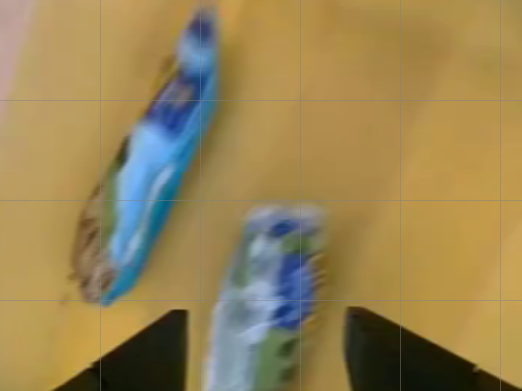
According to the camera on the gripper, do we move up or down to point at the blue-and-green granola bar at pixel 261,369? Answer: down
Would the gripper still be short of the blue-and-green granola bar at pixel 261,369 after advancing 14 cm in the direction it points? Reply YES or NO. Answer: NO
